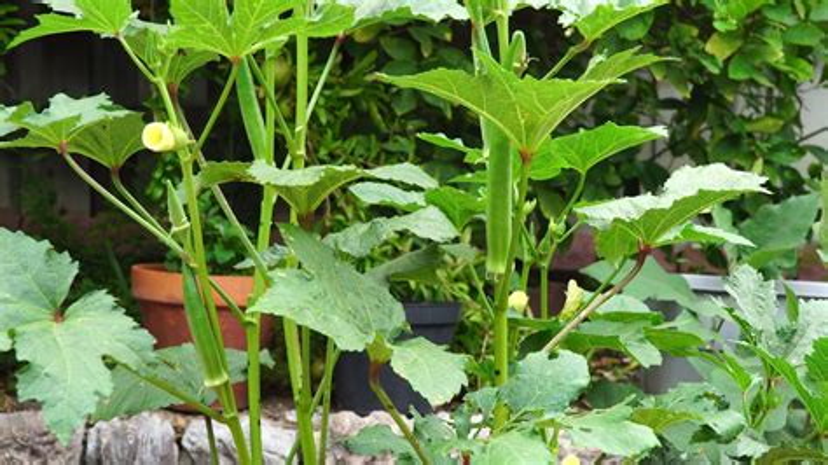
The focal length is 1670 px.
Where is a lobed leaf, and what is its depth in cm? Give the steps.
Location: (664, 208)
Endpoints: (598, 235), (762, 177)
Size in the image = √((762 - 598)² + (235 - 177)²) = 174 px
Real size ≈ 20.9 cm
Depth = focal length · real size / size in the image = 1670 · 20.9 / 174 = 200.6 cm
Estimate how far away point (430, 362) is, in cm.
186.6
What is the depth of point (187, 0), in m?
1.872
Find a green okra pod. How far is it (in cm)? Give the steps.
Location: (203, 331)
Endpoints: (184, 264), (217, 385)
Size in the image = √((217 - 184)² + (385 - 264)²) = 125 px
Real size ≈ 15.3 cm
Depth = focal length · real size / size in the image = 1670 · 15.3 / 125 = 204.4 cm
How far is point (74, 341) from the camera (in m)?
1.812
